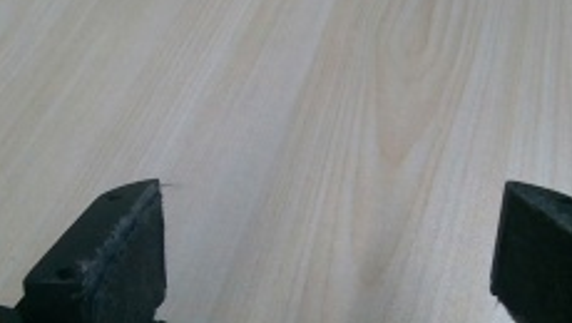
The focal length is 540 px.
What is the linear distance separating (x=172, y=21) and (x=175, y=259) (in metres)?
0.104

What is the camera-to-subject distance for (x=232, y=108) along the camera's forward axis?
19.0 cm

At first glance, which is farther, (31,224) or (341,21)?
(341,21)

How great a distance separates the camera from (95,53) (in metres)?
0.205

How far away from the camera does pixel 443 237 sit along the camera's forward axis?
0.160 m

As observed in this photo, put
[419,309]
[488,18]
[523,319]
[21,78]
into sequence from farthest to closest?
[488,18], [21,78], [419,309], [523,319]

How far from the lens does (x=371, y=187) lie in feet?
0.560

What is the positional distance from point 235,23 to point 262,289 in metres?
0.112

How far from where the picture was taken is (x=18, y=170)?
0.569 feet

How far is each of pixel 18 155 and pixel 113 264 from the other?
0.401 feet

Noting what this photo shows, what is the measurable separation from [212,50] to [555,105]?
126mm

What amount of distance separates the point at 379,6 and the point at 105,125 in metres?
0.118

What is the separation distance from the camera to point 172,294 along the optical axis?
0.149 m

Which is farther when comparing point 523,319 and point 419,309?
point 419,309

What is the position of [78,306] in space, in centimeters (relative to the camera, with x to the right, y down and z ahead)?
(-2.6, 1.8, 6.7)

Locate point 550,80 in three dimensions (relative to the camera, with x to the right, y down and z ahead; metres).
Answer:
(0.097, -0.029, 0.199)

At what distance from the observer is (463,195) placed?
16.9cm

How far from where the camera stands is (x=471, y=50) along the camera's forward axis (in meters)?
0.207

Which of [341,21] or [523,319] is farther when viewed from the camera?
[341,21]

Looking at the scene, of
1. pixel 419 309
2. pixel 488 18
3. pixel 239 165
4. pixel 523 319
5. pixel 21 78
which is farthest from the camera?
pixel 488 18

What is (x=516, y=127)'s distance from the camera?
0.185m

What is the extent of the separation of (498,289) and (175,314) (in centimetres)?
8.5

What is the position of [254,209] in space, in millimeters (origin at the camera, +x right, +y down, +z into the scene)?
(-10, 15, 165)
